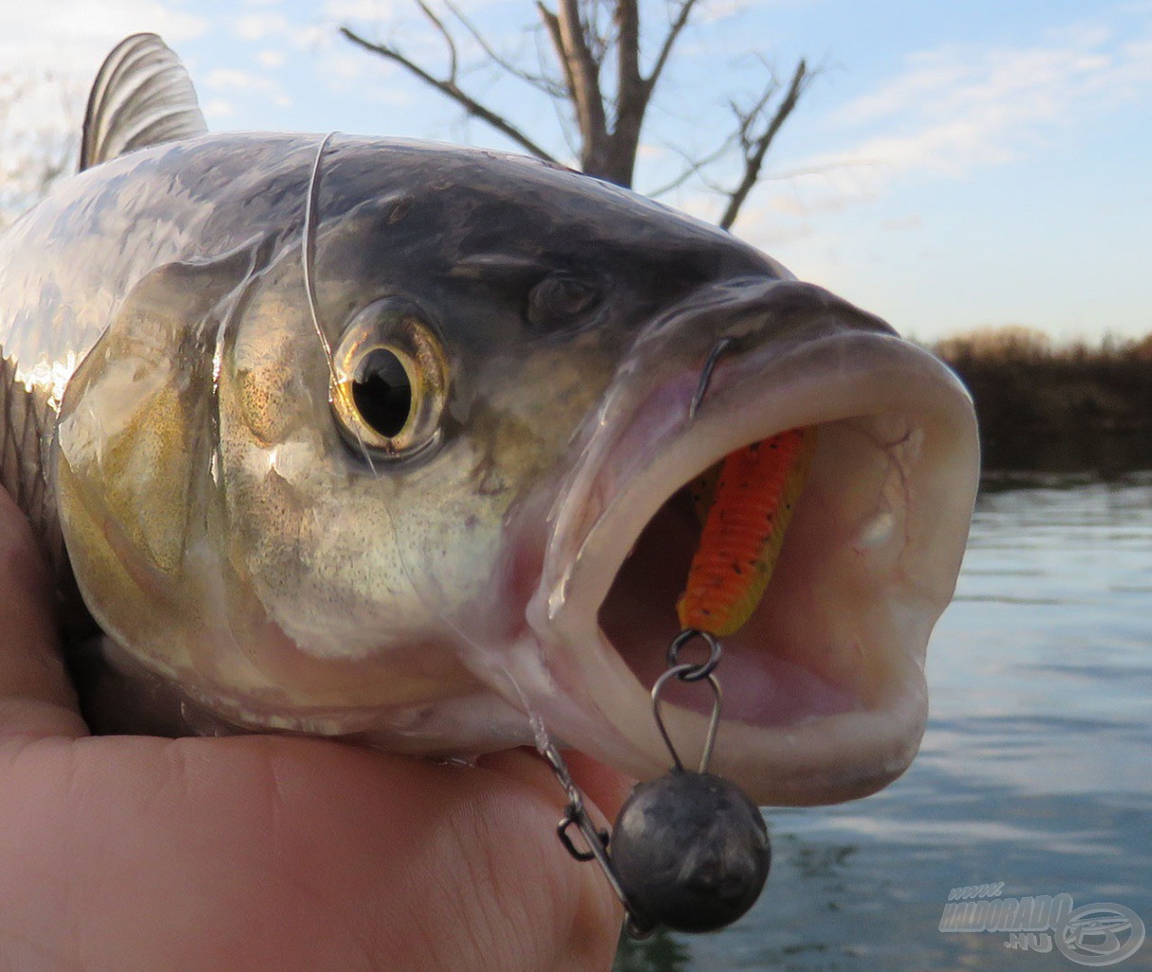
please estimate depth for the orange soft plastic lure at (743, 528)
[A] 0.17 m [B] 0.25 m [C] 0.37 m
[A]

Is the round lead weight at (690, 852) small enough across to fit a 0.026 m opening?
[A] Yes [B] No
[A]

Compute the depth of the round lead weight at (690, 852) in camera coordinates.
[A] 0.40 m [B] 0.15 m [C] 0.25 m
[B]

